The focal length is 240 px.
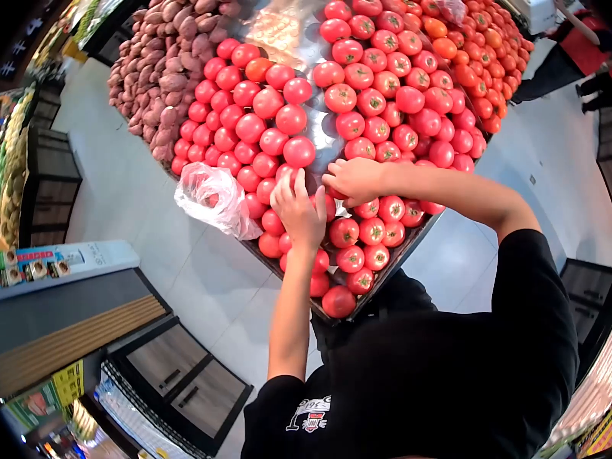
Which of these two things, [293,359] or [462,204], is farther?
[293,359]

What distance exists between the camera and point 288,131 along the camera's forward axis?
0.47 m

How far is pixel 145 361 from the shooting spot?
3.577ft

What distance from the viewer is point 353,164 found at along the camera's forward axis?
45.8 centimetres

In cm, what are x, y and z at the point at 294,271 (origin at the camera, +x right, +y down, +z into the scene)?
(-2.3, 8.6, 47.5)

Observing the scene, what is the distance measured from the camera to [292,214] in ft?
1.50

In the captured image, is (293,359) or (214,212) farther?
(214,212)

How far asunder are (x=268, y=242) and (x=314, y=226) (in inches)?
8.29

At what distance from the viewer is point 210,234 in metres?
1.52

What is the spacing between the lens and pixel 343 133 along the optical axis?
0.48m

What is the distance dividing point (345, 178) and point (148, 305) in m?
1.77

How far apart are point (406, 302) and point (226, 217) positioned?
554 millimetres

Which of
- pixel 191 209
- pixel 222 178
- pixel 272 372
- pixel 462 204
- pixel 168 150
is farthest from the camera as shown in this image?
pixel 168 150

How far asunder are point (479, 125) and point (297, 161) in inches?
22.21

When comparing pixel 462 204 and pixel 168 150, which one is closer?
pixel 462 204

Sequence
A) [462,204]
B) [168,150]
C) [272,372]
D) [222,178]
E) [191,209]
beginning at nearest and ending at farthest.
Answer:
1. [462,204]
2. [272,372]
3. [222,178]
4. [191,209]
5. [168,150]

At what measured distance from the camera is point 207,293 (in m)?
1.64

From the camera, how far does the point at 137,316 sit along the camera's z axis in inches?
51.33

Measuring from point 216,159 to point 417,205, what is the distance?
21.82 inches

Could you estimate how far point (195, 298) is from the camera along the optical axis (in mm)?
1702

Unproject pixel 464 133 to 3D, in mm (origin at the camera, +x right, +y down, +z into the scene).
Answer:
(402, -253, 469)

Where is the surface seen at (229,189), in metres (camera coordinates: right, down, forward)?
(-0.173, -0.090, 0.506)

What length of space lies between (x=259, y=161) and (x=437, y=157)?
0.43 meters
